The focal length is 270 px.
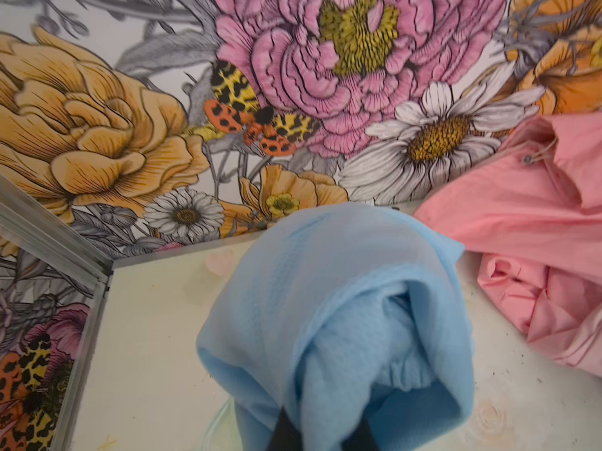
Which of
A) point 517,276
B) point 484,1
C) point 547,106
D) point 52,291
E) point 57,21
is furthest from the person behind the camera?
point 52,291

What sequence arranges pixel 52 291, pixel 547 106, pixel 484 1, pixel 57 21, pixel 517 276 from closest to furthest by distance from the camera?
1. pixel 57 21
2. pixel 484 1
3. pixel 517 276
4. pixel 547 106
5. pixel 52 291

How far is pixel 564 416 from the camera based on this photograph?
33.5 cm

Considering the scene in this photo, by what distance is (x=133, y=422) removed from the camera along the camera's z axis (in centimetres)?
39.7

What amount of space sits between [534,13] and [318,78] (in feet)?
0.909

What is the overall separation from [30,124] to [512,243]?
25.44 inches

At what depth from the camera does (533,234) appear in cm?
37.9

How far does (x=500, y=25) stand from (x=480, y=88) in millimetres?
79

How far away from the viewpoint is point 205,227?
53.6cm

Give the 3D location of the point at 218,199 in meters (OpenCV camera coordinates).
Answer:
(-0.140, -0.043, 0.483)

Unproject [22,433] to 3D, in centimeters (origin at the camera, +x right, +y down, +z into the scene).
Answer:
(-36.1, 25.4, 40.2)

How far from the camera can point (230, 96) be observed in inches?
13.74

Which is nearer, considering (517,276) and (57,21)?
(57,21)

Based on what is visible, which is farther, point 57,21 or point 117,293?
point 117,293

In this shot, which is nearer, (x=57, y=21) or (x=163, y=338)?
(x=57, y=21)

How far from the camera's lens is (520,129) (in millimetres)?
439

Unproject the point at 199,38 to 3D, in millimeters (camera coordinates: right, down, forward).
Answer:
(-107, -187, 296)

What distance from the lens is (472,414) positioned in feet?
1.147

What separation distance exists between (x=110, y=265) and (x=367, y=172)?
1.689 ft

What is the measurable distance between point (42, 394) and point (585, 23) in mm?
889

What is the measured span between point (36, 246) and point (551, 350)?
2.417 ft

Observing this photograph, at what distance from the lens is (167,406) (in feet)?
1.318

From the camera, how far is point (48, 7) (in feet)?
0.859
